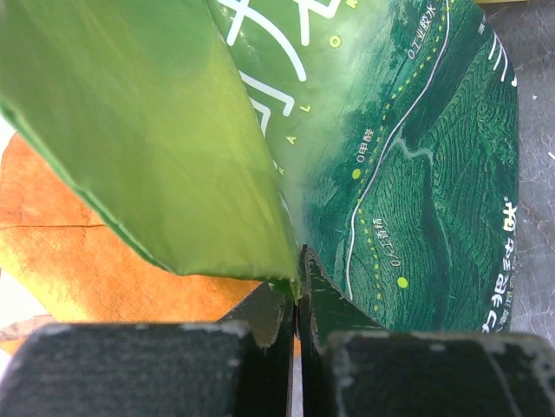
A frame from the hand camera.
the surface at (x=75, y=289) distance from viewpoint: 0.265 meters.
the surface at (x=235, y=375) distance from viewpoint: 0.032 meters.
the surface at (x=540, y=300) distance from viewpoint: 0.255 meters.
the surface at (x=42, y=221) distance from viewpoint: 0.284 meters.
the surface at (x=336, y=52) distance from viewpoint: 0.145 meters.
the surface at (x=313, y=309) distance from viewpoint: 0.086 meters.
